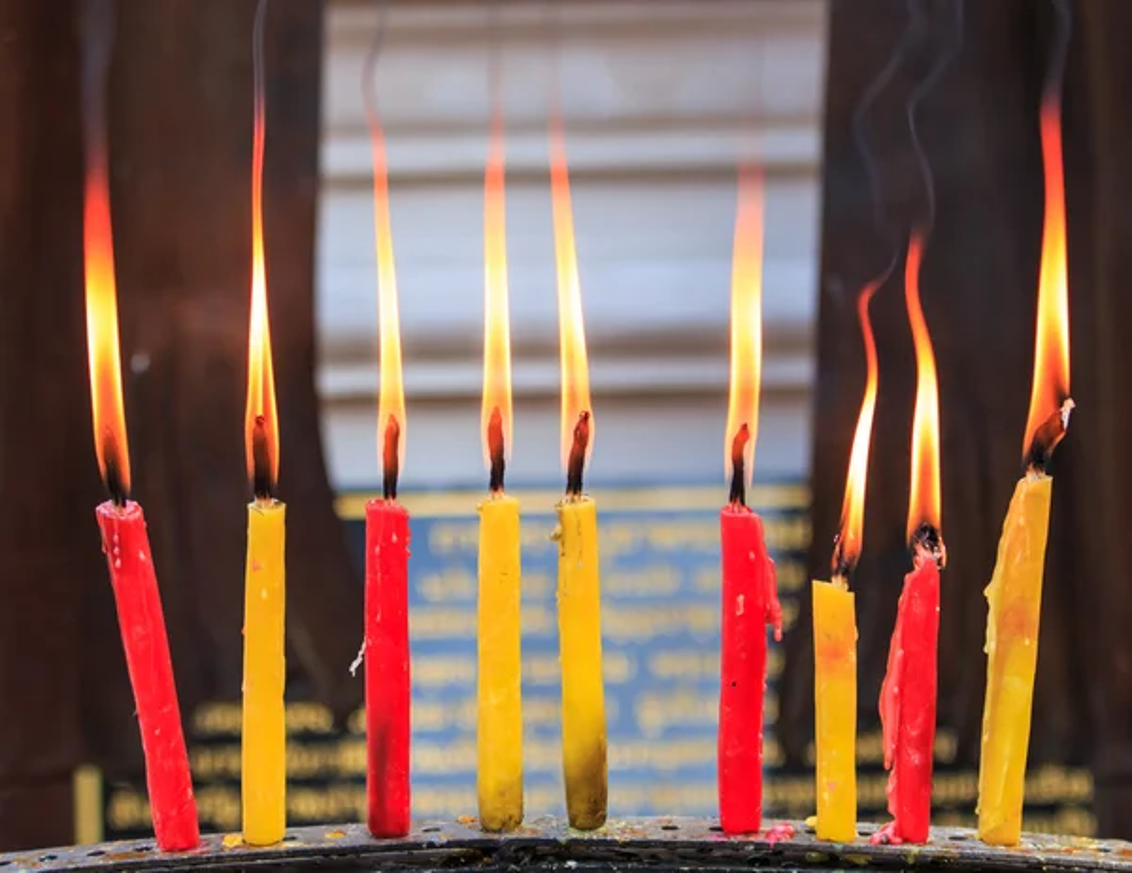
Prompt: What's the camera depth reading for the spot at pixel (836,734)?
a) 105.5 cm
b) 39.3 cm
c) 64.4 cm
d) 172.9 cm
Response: b)

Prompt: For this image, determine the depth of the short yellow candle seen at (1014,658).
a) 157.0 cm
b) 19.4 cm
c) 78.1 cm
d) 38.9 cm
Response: d)

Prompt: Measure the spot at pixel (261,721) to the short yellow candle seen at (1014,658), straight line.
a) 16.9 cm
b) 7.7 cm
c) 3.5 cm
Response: a)

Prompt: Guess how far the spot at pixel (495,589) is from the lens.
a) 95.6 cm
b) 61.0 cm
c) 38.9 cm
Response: c)

